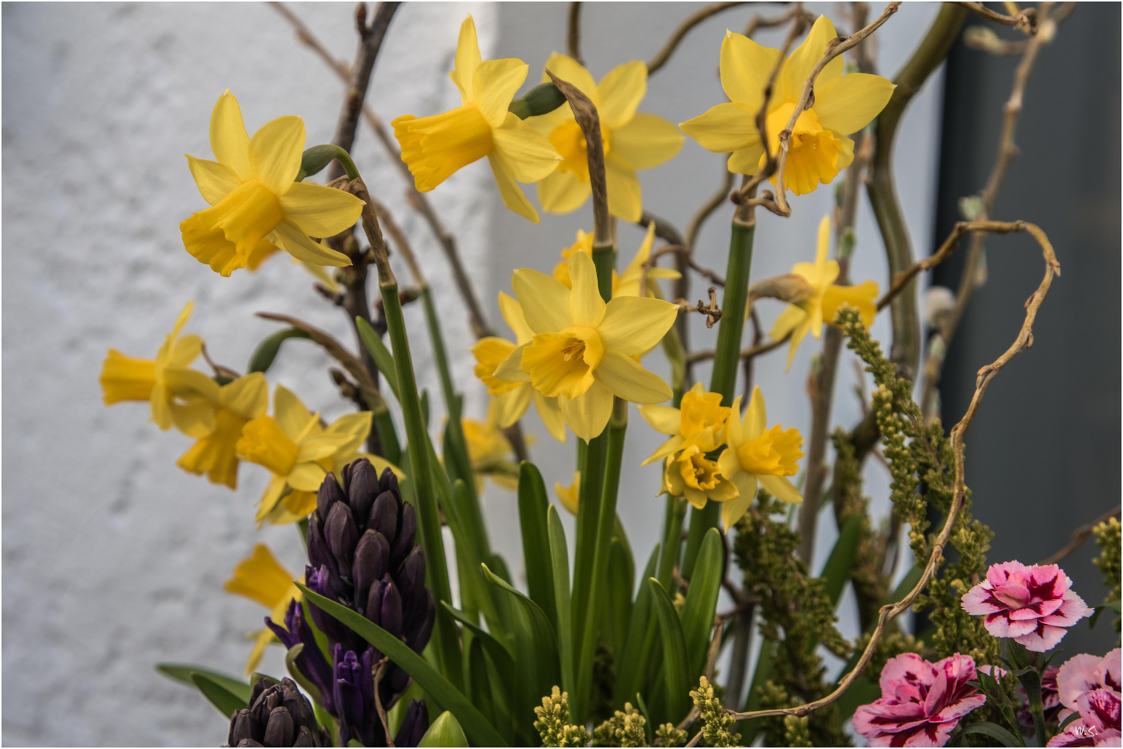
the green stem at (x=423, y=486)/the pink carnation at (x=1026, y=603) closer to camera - the pink carnation
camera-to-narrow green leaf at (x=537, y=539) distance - 12 inches
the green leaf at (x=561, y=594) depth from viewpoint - 11 inches
